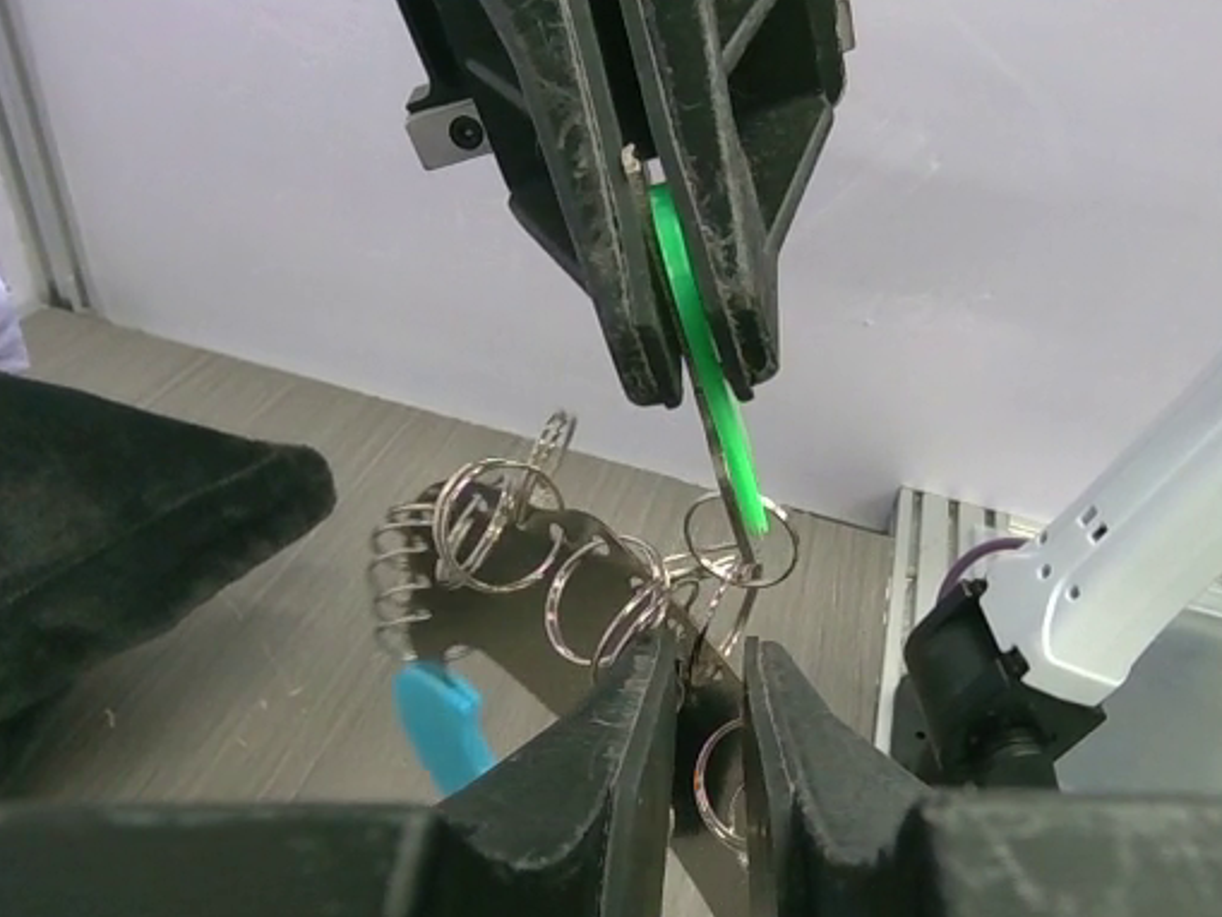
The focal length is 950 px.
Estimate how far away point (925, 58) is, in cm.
57.7
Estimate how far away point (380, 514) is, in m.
0.64
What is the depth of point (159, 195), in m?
0.73
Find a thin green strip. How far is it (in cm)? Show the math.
Position in the image: (714, 394)
Edge pixels: (650, 192), (761, 533)
Size in the image = √((761 - 650)² + (533 - 192)²) = 359 px
Physical size ≈ 4.3 cm
Distance from the camera = focal length · physical size / size in the image = 950 · 4.3 / 359 = 11.4 cm
